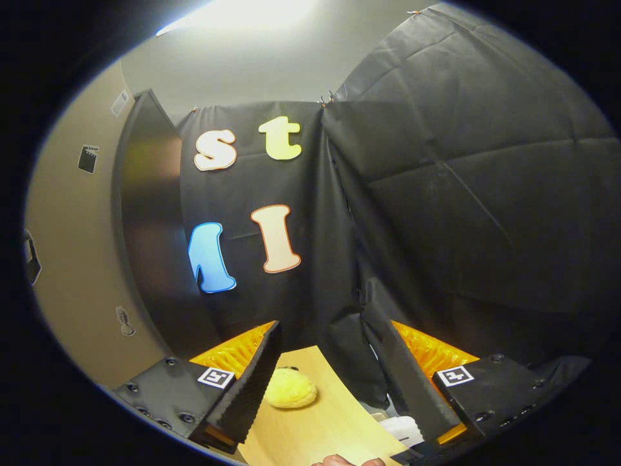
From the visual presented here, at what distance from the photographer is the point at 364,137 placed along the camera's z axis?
38.7cm

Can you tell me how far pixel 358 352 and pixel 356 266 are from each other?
28.2cm

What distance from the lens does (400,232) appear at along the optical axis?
352 millimetres

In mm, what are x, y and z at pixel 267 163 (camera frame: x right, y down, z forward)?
(-118, -210, 516)

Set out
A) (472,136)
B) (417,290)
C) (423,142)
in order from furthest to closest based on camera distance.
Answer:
1. (417,290)
2. (423,142)
3. (472,136)

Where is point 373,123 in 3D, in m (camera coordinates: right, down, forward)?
(0.119, -0.249, 0.345)

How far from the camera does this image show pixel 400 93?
0.804 feet

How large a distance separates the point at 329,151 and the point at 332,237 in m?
0.28

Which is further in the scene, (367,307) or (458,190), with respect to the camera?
(367,307)

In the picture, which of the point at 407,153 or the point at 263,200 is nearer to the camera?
the point at 407,153

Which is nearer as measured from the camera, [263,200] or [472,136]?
[472,136]

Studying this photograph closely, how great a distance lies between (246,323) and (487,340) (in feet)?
1.69

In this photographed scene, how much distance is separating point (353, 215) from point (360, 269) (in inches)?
6.55

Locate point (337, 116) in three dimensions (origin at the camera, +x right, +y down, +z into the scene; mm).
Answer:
(66, -373, 495)

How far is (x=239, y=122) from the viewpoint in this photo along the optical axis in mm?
489

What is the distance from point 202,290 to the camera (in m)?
0.41

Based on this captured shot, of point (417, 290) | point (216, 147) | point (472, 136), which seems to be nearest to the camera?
point (472, 136)

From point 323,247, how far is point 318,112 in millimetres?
497

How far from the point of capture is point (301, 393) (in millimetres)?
231

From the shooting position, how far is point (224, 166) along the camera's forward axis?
0.47m

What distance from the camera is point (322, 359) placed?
1.236 ft

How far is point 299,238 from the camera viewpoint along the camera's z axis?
0.54 m

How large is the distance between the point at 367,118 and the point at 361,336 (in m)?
0.61
